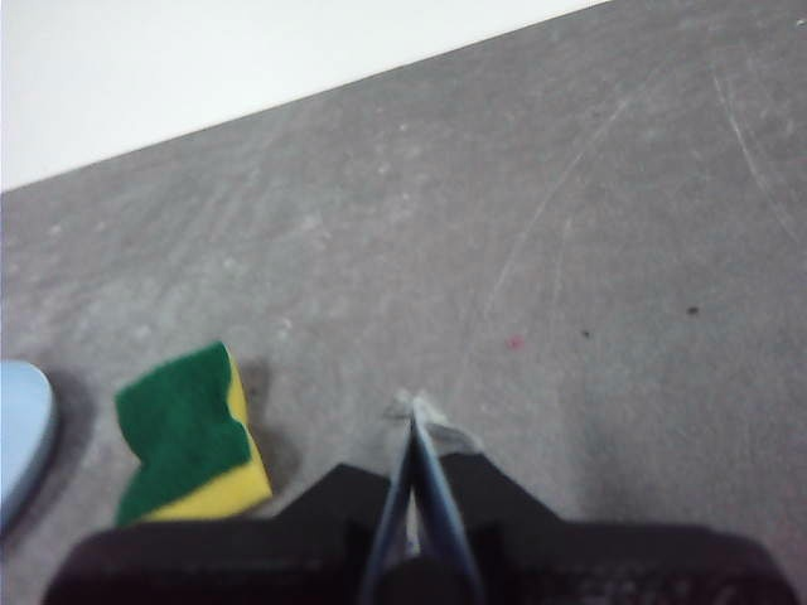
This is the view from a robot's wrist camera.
Q: Along the gripper's forward direction, how far do the fingertips have left to the plate at (23, 435)?
A: Around 19.3 centimeters
Q: Work out whether, in its camera frame, the gripper shifts up or down to point straight at the plate at (23, 435).
A: Down
Q: up/down in my cam frame to face the cloth at (193, 435)
A: Down
